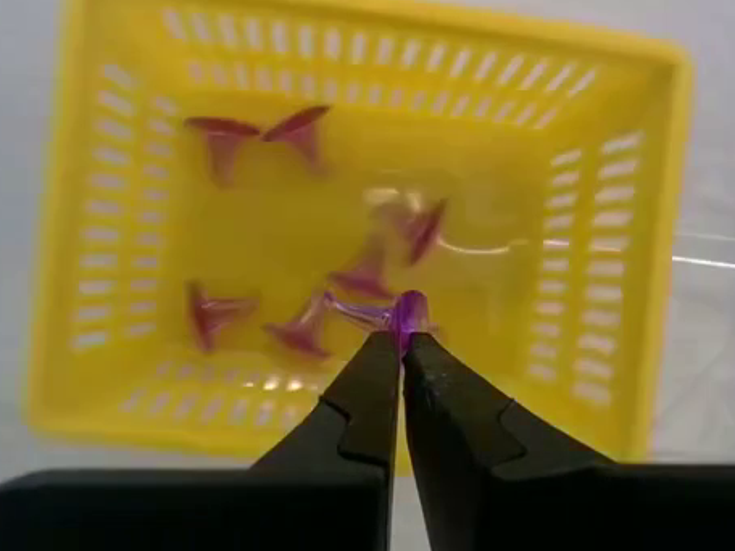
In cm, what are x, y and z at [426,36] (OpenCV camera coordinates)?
(1.5, -6.1, 13.3)

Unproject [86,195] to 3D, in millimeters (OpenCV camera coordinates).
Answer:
(-70, -20, 130)

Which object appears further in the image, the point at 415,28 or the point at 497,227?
the point at 497,227

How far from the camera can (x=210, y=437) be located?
0.128 metres

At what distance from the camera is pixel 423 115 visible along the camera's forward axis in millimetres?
175

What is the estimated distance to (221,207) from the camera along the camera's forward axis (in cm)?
17.6

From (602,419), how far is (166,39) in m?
0.159

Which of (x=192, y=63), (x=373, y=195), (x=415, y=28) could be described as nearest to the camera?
(x=415, y=28)

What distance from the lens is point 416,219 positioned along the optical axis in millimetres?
180

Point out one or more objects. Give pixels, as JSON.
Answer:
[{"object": "small purple trinket", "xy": [408, 316]}]

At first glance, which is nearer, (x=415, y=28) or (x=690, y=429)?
(x=415, y=28)

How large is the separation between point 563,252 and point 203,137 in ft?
0.406

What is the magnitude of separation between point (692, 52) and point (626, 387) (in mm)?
132

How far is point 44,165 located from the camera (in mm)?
177

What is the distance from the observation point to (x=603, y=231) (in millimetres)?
154

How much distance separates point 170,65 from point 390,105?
0.069 meters

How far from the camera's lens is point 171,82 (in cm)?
16.2

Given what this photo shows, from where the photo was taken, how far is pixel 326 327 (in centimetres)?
17.8
